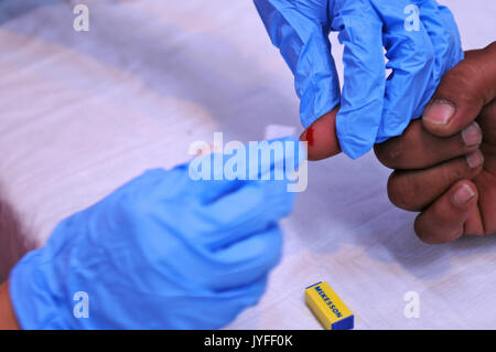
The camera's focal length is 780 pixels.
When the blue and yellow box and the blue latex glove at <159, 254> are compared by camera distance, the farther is the blue and yellow box.
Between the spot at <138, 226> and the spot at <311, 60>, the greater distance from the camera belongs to the spot at <311, 60>.
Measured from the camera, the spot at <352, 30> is 46.1 cm away.
